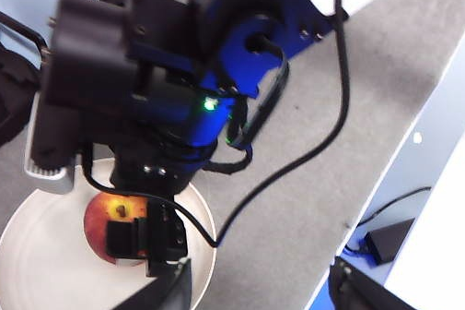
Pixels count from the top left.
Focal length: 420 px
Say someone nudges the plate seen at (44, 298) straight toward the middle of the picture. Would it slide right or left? right
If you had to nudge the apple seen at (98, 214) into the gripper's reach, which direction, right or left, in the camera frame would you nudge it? right
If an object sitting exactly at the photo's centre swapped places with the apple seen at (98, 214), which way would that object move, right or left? left
